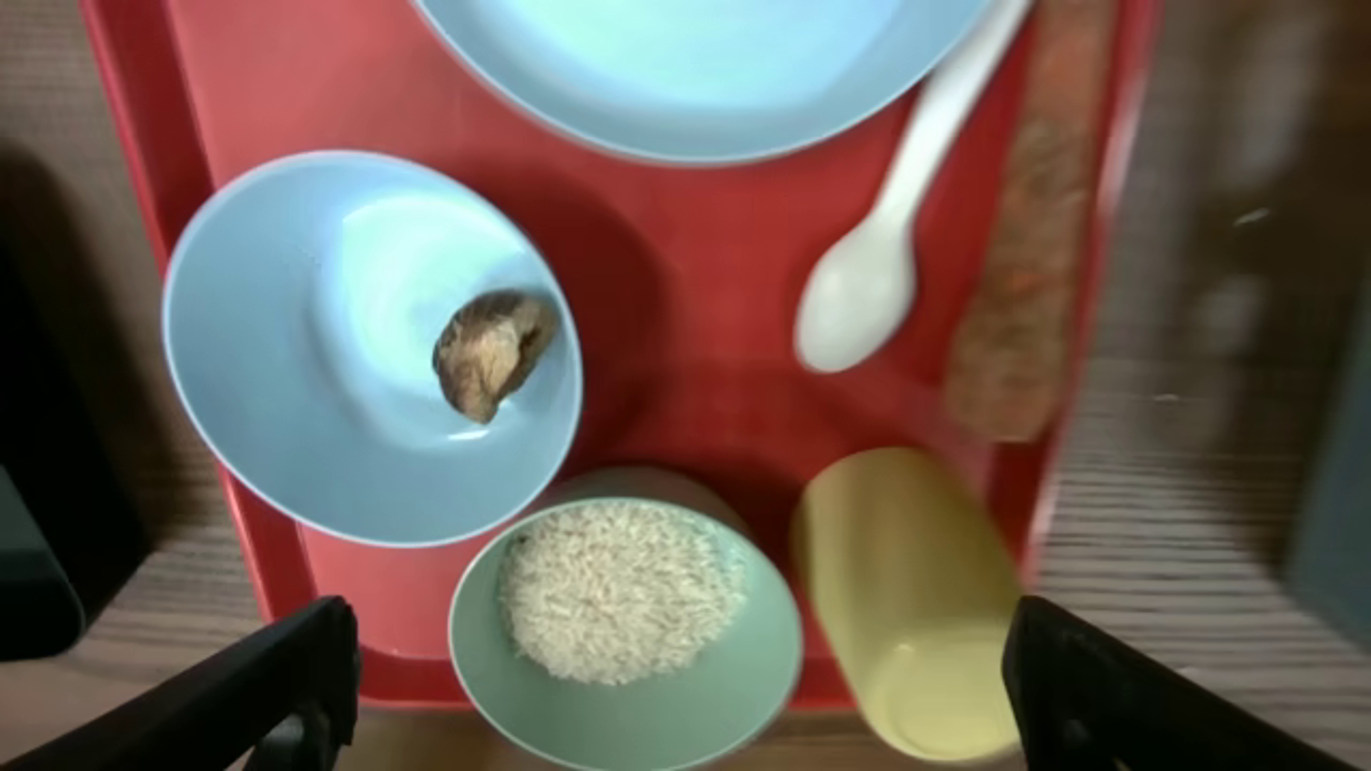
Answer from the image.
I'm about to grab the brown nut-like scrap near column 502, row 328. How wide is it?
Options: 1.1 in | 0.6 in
1.1 in
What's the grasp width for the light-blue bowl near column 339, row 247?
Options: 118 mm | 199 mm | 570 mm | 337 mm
118 mm
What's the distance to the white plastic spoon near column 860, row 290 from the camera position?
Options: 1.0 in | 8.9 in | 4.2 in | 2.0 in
8.9 in
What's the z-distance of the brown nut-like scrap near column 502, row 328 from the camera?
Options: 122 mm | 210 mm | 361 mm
210 mm
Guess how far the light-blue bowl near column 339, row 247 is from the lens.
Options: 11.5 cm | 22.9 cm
22.9 cm
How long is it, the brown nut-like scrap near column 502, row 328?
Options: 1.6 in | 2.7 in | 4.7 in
1.6 in
